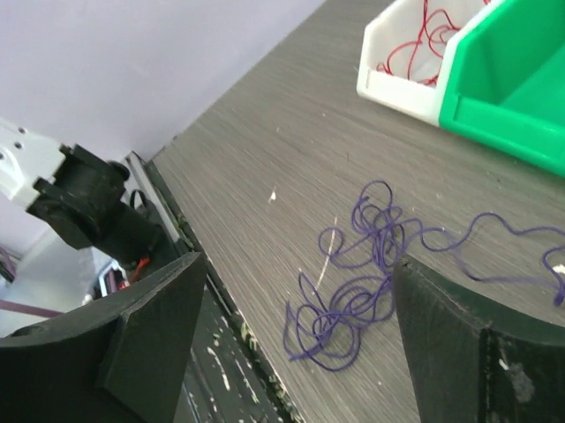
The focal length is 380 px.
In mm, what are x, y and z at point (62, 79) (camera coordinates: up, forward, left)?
(218, 647, 362)

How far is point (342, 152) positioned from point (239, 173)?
0.15 metres

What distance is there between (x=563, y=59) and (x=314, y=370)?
0.34 metres

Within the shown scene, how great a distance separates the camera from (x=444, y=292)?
3.89 inches

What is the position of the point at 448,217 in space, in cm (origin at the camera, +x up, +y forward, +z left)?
(-0.5, 29.5, -13.1)

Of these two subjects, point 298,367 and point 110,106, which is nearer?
point 298,367

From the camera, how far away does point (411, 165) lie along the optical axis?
0.35 metres

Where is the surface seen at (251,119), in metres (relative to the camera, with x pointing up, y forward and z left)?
(0.138, 0.575, 0.046)

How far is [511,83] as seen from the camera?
0.32 meters

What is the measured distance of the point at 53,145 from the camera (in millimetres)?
398

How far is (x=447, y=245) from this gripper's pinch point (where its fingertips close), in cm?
17.8

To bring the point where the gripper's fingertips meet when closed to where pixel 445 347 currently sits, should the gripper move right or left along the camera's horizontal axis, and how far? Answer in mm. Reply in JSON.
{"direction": "right", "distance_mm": 35}

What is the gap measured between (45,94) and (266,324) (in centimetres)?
56.8

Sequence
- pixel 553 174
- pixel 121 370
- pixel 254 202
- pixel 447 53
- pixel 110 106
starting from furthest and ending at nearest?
pixel 110 106 → pixel 254 202 → pixel 447 53 → pixel 553 174 → pixel 121 370

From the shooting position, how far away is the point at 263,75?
643mm

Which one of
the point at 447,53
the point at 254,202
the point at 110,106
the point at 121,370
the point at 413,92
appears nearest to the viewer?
the point at 121,370

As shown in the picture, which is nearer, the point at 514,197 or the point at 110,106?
the point at 514,197

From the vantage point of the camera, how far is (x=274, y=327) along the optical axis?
32.6cm

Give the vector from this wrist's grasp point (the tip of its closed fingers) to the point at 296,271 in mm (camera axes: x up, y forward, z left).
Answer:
(-36, 200, -8)

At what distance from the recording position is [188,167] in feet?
1.94

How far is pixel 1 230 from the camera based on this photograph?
0.70m

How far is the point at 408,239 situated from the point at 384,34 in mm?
217

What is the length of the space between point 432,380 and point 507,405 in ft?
0.13

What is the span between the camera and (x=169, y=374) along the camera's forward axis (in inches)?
4.49

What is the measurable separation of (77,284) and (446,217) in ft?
1.67

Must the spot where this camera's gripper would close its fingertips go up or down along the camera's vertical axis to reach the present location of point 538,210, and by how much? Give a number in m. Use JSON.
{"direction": "up", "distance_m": 0.021}

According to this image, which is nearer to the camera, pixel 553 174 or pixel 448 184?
pixel 553 174
